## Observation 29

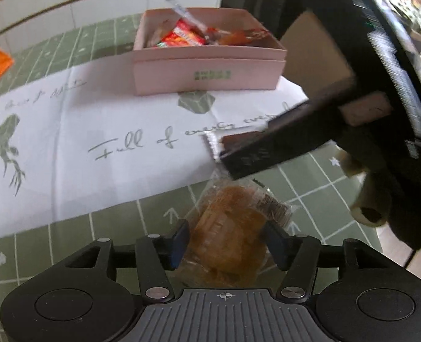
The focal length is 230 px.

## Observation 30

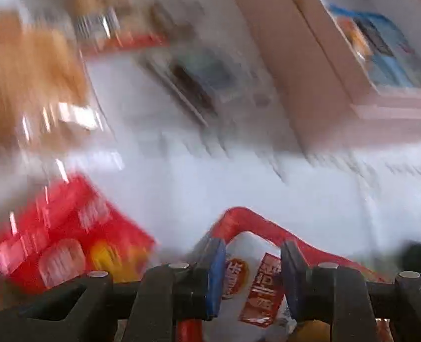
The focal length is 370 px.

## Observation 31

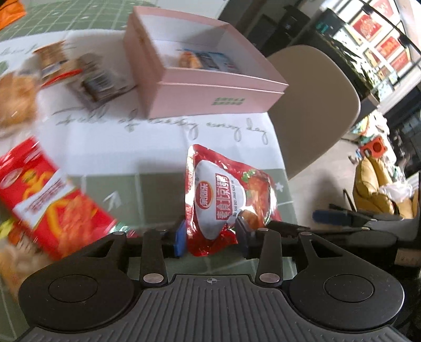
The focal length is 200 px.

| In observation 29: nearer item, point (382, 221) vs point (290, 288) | point (290, 288) |
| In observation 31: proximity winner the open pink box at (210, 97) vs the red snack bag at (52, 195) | the red snack bag |
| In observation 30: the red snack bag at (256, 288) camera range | 0.133 meters |
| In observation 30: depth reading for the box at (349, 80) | 0.203 meters |
